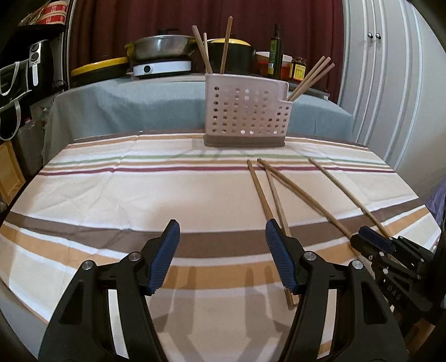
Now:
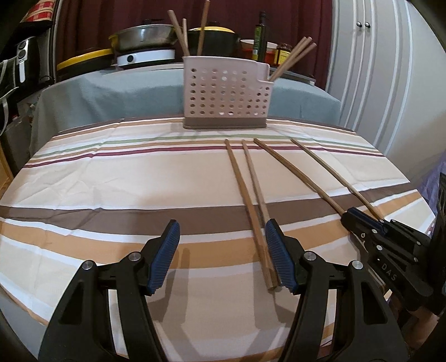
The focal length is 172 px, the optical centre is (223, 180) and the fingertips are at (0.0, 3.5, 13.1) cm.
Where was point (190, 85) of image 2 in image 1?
[212, 103]
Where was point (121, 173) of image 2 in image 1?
[146, 191]
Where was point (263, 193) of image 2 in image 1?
[286, 216]
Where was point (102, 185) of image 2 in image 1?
[127, 204]
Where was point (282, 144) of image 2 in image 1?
[300, 165]
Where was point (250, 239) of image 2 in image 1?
[266, 263]
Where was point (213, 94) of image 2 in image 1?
[235, 113]
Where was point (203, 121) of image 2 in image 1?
[224, 139]
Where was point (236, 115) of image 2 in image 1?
[257, 134]
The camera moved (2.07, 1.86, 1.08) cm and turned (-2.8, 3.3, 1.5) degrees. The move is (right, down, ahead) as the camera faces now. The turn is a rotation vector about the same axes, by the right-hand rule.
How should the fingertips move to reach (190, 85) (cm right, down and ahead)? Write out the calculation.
Match in image 1: (212, 103)
Lens distortion: too large to triangulate
Depth by eye ≈ 28.2 cm
Right of the camera ≈ -6.1 cm
Down from the camera ≈ -17.8 cm
From the fingertips = (right, down, depth) − fingertips = (-6.1, -17.8, 28.2) − (0.0, 3.5, 13.1) = (-6.1, -21.3, 15.1) cm
Between the fingers? no
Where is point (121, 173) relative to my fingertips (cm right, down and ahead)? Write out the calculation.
Match in image 1: (146, 191)
Lens distortion: too large to triangulate
Depth by eye ≈ 21.0 cm
Right of the camera ≈ -14.2 cm
Down from the camera ≈ -1.0 cm
From the fingertips = (right, down, depth) − fingertips = (-14.2, -1.0, 21.0) − (0.0, 3.5, 13.1) = (-14.2, -4.5, 7.9) cm
Between the fingers? no
